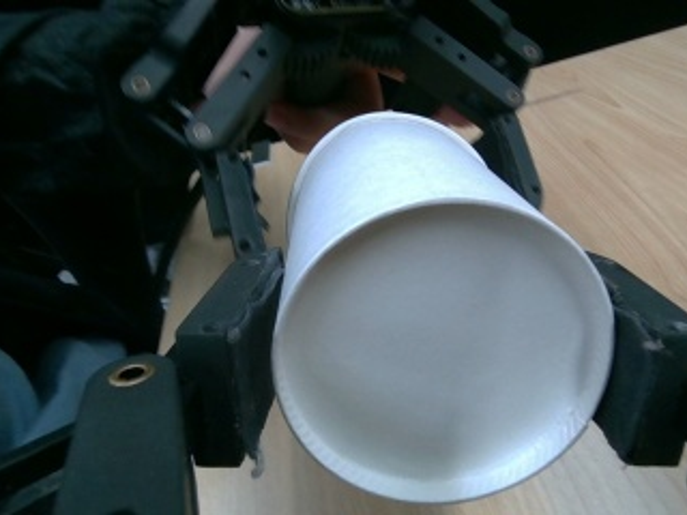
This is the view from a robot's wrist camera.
> Please report the distance between the lens and the surface at (565,254). Use cm. Leave out the unit.
6.9
> Please report the distance between the lens and the surface at (316,490). Use cm. Leave out the unit.
21.7
> Please report the distance between the lens and the surface at (621,31). Use cm. Leave out the unit.
63.3
> Please report the distance between the lens and the surface at (262,355). Use cm. Leave out the unit.
7.9
> Please report the distance between the lens and the surface at (250,307). Use cm. Leave out the unit.
7.6
